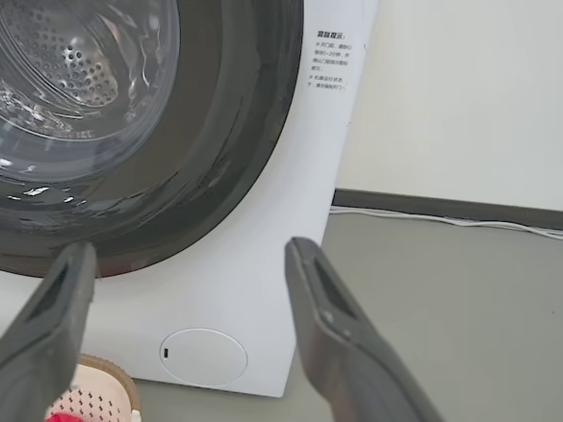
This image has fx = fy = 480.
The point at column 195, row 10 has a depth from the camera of 0.35 m.
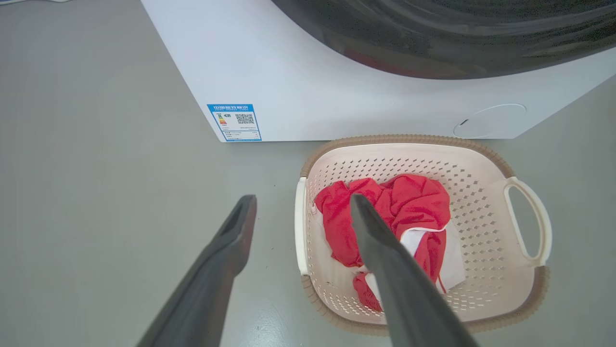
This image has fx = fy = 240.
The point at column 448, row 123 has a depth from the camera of 0.43 m.
